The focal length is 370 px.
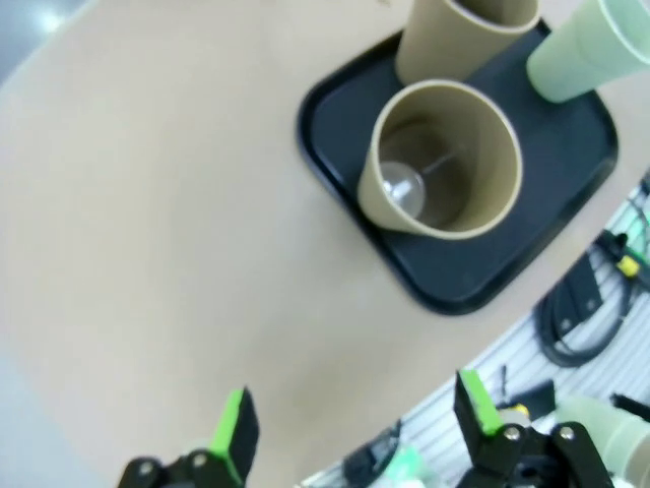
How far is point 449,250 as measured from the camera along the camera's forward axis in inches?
13.39

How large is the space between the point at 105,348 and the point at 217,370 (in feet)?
0.423

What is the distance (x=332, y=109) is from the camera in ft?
1.088

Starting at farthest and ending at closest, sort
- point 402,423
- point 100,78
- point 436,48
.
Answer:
point 402,423
point 100,78
point 436,48

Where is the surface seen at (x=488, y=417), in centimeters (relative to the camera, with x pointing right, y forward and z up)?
(4.9, 9.7, -5.1)

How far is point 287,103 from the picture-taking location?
0.331 m

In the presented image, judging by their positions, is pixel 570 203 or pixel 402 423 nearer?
pixel 570 203

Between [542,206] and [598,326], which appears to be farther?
[598,326]

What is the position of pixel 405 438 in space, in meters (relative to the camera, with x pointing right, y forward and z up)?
(0.121, 0.498, -0.283)

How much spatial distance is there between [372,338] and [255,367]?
116 mm

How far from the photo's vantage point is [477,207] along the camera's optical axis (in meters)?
0.234

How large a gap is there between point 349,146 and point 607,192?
1.020 feet

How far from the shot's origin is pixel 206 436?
0.344 meters

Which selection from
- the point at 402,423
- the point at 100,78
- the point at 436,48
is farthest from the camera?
the point at 402,423

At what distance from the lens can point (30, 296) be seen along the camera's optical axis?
0.329 metres

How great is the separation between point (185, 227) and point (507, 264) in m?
0.318

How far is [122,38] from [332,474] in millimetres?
618

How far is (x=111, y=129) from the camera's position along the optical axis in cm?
32.5

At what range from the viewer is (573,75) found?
0.875 feet

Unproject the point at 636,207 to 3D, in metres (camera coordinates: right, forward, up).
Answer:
(0.563, 0.497, 0.076)

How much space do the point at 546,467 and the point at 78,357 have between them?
42.7 cm

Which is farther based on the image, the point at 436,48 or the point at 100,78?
the point at 100,78

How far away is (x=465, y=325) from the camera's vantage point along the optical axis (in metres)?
0.346
